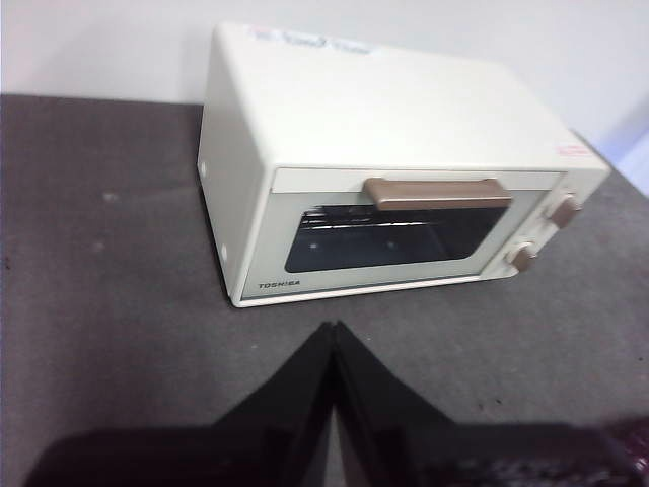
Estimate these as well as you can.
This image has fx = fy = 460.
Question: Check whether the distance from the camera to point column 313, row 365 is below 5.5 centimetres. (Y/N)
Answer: N.

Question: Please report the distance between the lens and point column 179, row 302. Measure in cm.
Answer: 45.2 centimetres.

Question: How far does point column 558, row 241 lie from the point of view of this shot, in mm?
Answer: 714 millimetres.

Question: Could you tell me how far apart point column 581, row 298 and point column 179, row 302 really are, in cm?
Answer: 52.5 centimetres.

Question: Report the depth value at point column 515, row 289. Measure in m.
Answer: 0.609 metres.

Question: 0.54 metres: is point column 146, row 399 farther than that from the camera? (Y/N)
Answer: N.

